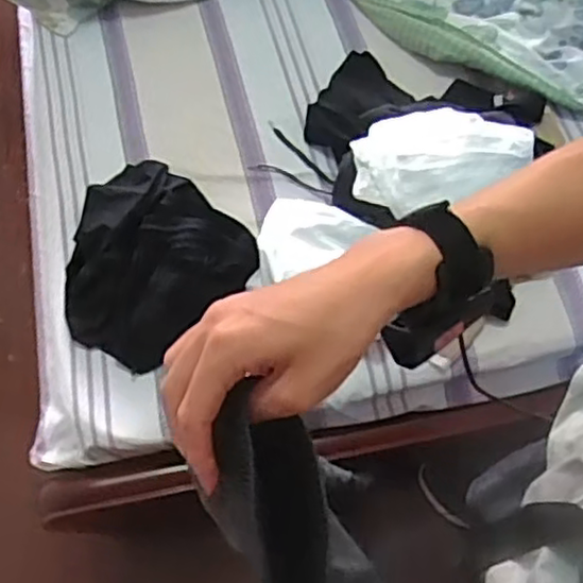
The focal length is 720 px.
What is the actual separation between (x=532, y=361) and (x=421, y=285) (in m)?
0.84

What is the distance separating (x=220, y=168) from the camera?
1.27 metres

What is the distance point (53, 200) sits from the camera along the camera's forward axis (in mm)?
1270

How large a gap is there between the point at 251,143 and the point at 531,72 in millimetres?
513

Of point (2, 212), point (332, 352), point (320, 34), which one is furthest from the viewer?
point (2, 212)

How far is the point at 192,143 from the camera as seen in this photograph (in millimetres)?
1278

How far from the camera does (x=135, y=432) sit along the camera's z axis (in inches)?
45.58

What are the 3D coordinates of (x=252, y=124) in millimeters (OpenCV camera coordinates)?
(-72, -308, 1297)

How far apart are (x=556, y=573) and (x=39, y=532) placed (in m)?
1.30

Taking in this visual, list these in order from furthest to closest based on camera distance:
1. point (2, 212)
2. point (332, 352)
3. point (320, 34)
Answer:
point (2, 212) > point (320, 34) > point (332, 352)

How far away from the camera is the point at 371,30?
1372 mm

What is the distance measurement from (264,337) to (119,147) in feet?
3.28

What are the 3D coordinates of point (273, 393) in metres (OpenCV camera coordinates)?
(-0.009, 0.050, 0.375)

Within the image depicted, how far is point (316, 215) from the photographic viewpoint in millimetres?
1141

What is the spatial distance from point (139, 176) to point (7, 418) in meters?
0.68

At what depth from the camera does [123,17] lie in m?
1.42

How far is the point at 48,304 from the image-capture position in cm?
122.0

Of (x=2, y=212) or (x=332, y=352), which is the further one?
(x=2, y=212)

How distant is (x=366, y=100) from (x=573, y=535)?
88.5cm

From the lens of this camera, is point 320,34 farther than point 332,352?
Yes

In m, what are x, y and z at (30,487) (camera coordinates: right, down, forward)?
(-0.548, 0.405, 1.565)

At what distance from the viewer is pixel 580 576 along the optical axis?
49.4 cm
